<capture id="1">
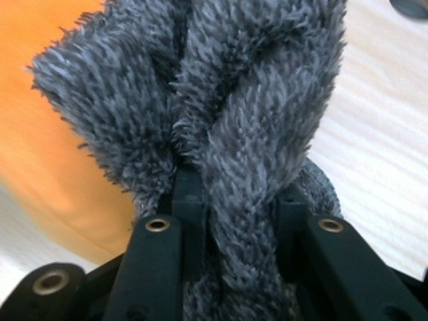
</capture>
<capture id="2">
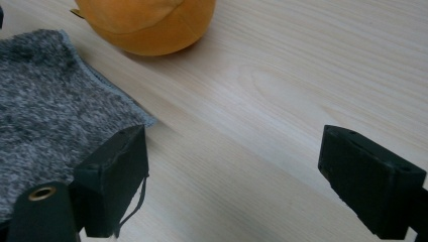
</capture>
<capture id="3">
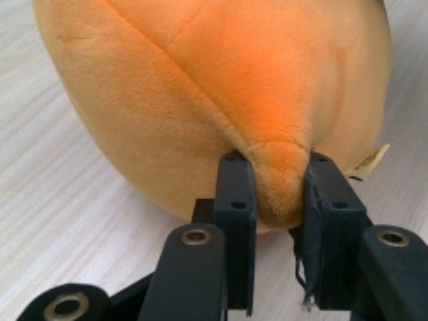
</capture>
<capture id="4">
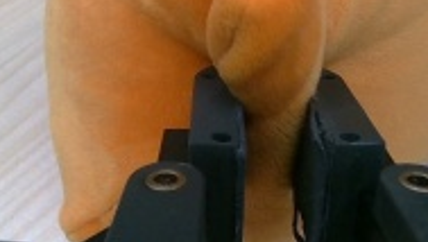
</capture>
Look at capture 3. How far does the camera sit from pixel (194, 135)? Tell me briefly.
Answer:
4.0 inches from the camera.
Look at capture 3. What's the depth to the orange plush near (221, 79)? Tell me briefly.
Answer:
Somewhere near 4.3 inches.
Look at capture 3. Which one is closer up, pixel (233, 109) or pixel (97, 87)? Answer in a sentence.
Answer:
That would be pixel (233, 109).
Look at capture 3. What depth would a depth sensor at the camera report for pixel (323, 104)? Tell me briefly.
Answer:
Depth: 4.1 inches.
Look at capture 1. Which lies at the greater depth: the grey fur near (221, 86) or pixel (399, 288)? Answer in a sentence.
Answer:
The grey fur near (221, 86) lies farther out.
